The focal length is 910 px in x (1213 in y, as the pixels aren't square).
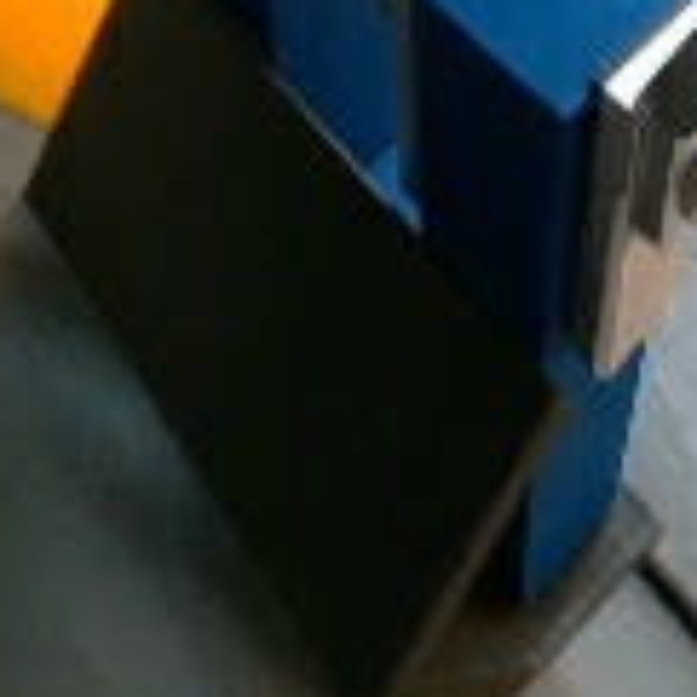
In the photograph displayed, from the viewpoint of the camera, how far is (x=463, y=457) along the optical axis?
13.4 cm

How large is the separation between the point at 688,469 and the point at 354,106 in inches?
9.08

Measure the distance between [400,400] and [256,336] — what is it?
0.102 feet

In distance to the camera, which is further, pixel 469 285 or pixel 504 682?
pixel 504 682

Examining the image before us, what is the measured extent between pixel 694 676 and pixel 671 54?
22.4 cm

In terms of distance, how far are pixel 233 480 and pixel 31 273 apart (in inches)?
2.06

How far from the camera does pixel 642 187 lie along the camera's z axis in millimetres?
111

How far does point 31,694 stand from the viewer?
102 millimetres

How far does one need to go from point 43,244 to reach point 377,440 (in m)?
0.086

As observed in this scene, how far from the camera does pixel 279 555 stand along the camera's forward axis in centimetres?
15.1

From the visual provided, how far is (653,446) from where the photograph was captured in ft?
1.205

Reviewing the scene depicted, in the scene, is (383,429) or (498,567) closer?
(383,429)

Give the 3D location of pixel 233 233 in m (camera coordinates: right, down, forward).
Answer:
(-0.020, -0.015, 0.167)

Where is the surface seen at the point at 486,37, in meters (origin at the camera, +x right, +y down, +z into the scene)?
(0.018, -0.030, 0.117)

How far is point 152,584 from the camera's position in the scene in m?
0.131

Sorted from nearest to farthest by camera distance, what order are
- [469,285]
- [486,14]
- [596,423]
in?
[486,14]
[469,285]
[596,423]

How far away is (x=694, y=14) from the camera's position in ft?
0.377

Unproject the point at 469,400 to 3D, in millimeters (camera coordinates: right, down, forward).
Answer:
(18, 6, 134)

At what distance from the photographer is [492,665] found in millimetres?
166

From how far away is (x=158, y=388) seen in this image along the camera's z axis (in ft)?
0.565

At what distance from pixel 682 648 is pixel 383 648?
0.691 feet

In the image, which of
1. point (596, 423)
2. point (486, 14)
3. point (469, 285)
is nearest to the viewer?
point (486, 14)

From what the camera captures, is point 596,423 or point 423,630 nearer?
point 423,630
